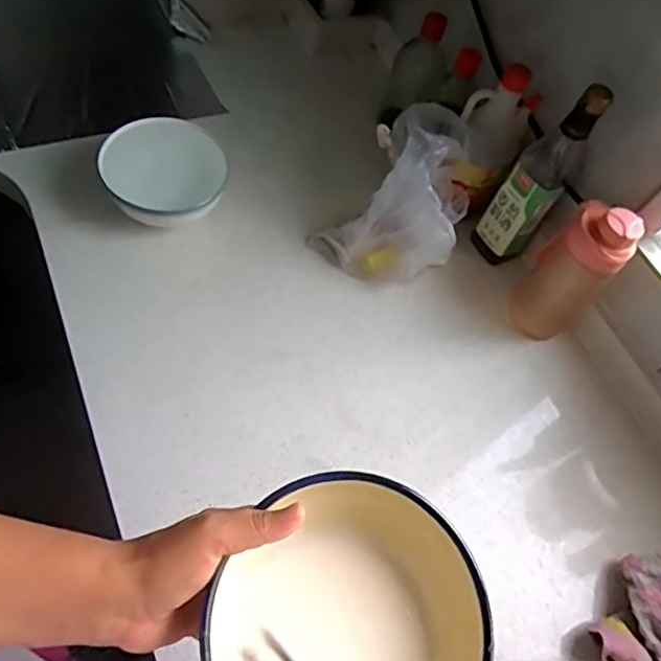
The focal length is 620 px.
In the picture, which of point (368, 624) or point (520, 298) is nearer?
point (368, 624)

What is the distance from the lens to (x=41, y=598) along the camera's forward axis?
35.4 cm

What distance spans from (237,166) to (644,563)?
30.95 inches

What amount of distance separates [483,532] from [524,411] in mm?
170

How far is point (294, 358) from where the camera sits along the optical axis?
77.2 centimetres

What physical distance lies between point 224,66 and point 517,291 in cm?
73.5

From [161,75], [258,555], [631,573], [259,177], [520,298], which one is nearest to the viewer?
[258,555]

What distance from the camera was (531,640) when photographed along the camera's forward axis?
658 millimetres

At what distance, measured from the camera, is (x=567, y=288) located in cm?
76.9

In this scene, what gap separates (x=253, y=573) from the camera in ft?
1.434

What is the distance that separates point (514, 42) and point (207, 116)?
0.521m

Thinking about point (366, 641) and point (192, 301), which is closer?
point (366, 641)

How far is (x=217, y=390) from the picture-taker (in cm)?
74.1

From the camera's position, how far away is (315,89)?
1.068 metres

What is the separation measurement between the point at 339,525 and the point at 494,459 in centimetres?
35.3

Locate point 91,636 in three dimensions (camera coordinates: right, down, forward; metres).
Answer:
(-0.143, 0.182, 0.372)

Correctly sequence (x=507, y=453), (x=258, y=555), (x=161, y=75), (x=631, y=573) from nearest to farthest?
(x=258, y=555), (x=631, y=573), (x=507, y=453), (x=161, y=75)

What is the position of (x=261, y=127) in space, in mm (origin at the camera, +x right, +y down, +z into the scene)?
(-119, -352, 1060)

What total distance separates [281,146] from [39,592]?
2.673ft

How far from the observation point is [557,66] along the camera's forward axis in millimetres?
853

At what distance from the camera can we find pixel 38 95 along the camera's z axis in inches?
45.09

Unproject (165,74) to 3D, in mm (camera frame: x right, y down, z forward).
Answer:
(-335, -520, 1236)

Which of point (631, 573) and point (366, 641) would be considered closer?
point (366, 641)
